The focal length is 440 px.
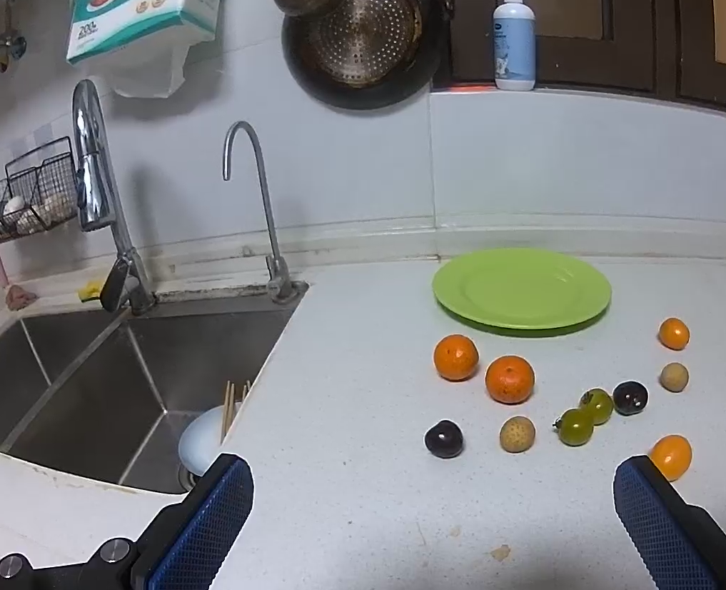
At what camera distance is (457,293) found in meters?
0.511

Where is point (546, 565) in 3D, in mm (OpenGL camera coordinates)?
(105, -161, -208)

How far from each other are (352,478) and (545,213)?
487mm

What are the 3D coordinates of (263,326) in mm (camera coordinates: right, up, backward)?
(-144, -44, -619)

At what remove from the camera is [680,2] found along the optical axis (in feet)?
1.480

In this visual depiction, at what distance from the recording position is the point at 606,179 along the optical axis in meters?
0.563

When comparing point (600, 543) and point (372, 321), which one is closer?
point (600, 543)

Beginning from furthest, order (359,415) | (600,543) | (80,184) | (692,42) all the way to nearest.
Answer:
(692,42) > (80,184) > (359,415) > (600,543)

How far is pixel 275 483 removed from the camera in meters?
0.305

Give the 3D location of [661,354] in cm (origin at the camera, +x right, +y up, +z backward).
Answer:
(30.0, -5.6, -36.7)

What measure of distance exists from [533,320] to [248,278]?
446 millimetres

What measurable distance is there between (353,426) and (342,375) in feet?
0.250

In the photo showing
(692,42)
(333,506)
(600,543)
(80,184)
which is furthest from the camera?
(692,42)

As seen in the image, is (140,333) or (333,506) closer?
(333,506)

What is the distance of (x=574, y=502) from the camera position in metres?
0.244

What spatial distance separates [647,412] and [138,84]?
771mm

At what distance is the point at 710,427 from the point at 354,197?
0.547m

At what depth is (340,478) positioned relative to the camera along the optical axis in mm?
303

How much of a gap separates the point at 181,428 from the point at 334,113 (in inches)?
22.05

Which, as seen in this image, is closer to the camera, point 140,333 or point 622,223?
point 622,223

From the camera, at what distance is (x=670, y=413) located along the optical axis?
0.294 m

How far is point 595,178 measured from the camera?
565 mm

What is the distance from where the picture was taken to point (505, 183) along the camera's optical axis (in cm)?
59.8
